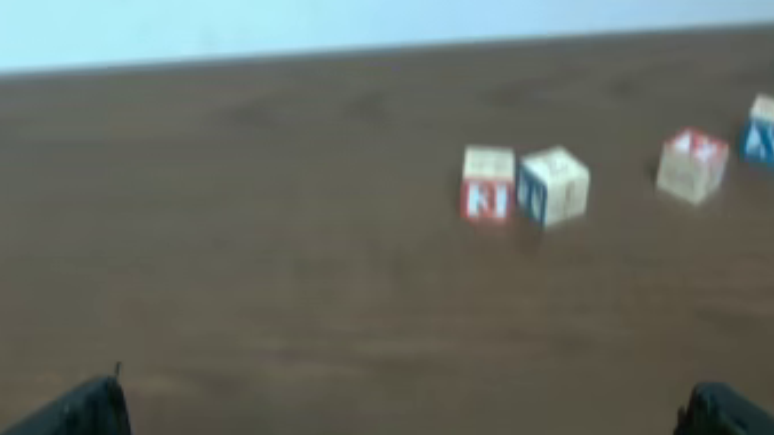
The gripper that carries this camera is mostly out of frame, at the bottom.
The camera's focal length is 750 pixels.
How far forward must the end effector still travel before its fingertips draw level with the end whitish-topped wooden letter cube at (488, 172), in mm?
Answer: 311 mm
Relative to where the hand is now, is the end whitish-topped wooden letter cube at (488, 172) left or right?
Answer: right
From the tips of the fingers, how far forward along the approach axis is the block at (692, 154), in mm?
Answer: 324 mm
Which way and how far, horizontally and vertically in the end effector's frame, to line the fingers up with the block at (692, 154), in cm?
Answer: 16.8 cm right, then 12.1 cm down
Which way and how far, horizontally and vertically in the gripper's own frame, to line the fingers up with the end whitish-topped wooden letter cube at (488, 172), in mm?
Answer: 47 mm right, then 127 mm down
